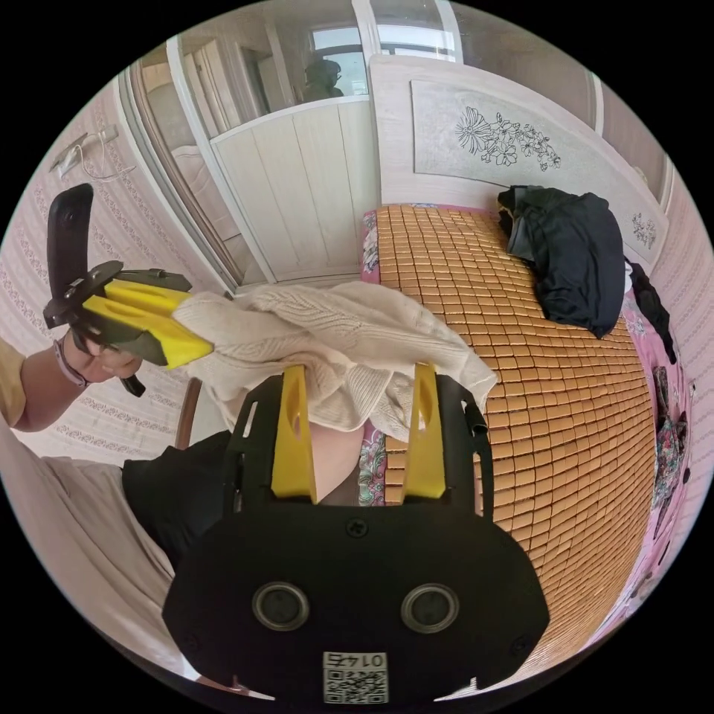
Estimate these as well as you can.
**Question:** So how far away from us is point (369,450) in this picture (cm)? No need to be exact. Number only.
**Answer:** 32

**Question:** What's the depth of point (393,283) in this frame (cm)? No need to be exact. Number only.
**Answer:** 48

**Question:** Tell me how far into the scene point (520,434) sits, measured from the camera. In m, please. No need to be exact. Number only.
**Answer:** 0.29

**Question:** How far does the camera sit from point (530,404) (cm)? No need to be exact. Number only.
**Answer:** 31

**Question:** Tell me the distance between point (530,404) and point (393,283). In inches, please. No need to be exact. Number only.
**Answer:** 16

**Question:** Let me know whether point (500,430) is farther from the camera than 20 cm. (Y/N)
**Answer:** Y

